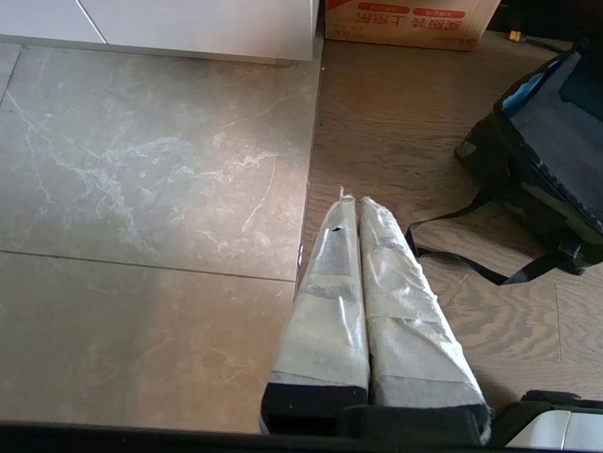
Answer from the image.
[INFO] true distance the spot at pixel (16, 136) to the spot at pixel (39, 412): 19.4 in
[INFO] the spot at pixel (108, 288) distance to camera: 26.6 in
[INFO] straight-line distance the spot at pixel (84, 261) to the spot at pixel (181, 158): 9.5 in
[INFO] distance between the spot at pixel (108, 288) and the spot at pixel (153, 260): 3.3 in
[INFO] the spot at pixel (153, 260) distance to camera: 27.1 in
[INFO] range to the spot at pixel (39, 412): 24.7 in
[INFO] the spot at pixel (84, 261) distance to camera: 27.3 in
